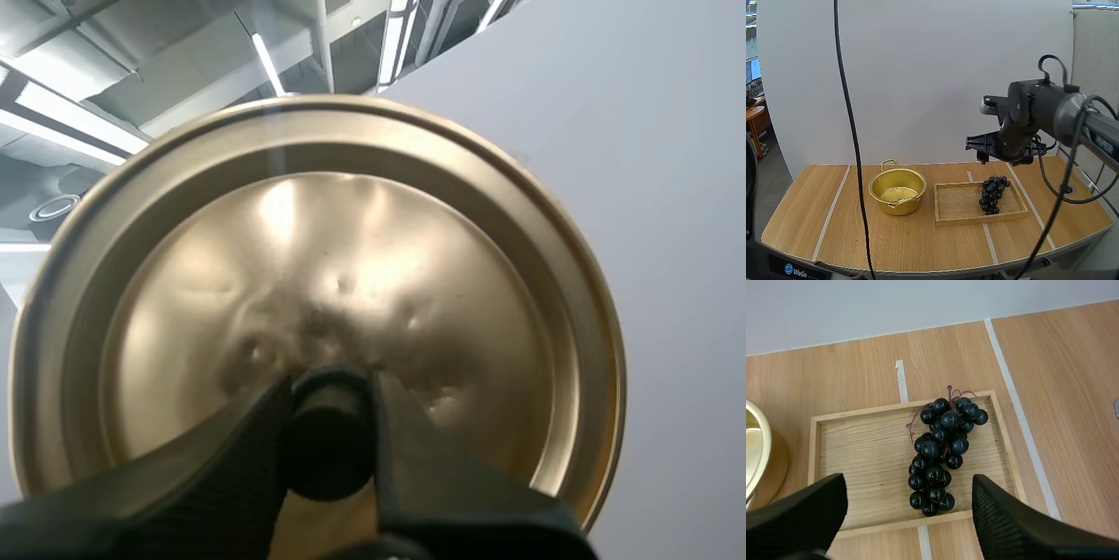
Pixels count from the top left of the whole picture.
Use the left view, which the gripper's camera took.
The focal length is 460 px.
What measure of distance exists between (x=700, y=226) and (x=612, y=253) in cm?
7.4

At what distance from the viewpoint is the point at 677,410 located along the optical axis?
39.3 centimetres

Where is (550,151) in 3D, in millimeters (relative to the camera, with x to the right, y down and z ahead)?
(154, -109, 405)

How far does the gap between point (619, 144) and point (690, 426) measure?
0.255 meters

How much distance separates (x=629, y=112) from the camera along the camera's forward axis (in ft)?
1.308

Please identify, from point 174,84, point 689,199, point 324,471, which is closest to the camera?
point 324,471

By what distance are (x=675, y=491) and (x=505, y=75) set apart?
40.3 cm

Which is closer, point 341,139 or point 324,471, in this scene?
point 324,471

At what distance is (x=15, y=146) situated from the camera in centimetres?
204.0

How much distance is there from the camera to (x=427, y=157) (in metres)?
0.153

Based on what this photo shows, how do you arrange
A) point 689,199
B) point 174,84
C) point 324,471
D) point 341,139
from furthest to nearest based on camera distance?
point 174,84 > point 689,199 > point 341,139 > point 324,471

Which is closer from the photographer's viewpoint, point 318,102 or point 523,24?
point 318,102

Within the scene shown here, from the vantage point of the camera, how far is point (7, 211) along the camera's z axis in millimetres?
2096

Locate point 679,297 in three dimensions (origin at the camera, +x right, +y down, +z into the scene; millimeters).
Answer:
(255, 21, 382)

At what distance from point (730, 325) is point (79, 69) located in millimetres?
2773

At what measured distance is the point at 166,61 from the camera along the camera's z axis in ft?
8.057

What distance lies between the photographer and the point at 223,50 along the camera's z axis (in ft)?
8.414

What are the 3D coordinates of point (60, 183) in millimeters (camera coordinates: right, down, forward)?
(-1505, -428, 2130)

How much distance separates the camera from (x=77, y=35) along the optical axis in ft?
6.716

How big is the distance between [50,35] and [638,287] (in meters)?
2.553

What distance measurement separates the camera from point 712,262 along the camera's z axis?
1.251 feet

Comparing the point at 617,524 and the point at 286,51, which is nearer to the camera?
the point at 617,524

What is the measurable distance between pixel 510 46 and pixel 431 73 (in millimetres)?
75
